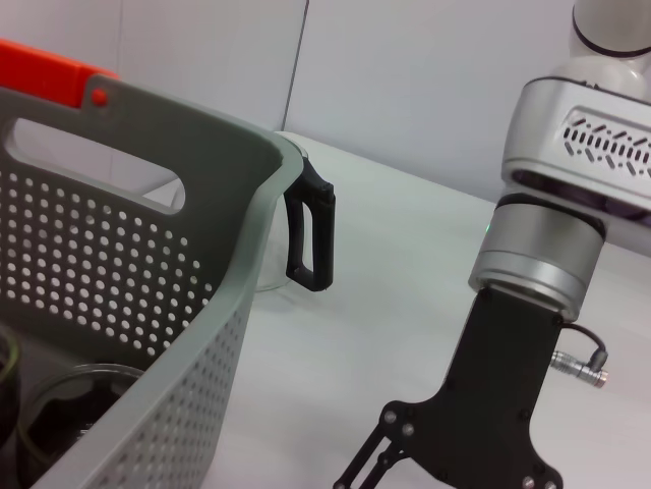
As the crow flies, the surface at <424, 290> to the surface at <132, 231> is 325 millimetres.
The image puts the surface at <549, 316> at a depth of 285 millimetres.
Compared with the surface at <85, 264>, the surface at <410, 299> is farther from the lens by 205 millimetres.
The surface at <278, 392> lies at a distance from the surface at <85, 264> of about 154 millimetres.
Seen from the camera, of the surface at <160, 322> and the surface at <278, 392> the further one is the surface at <278, 392>.
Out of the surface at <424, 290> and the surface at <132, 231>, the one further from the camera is the surface at <424, 290>.
